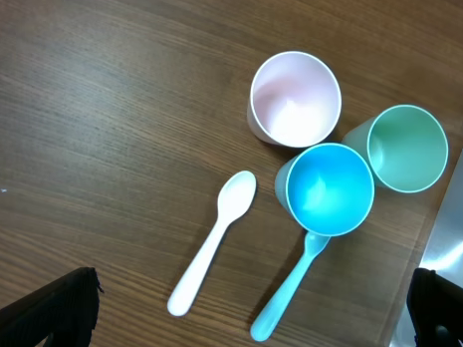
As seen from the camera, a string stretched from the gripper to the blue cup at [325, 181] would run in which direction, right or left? right
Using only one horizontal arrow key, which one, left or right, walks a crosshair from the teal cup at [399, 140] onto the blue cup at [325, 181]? left
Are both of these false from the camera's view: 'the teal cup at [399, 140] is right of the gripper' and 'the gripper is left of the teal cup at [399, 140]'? no
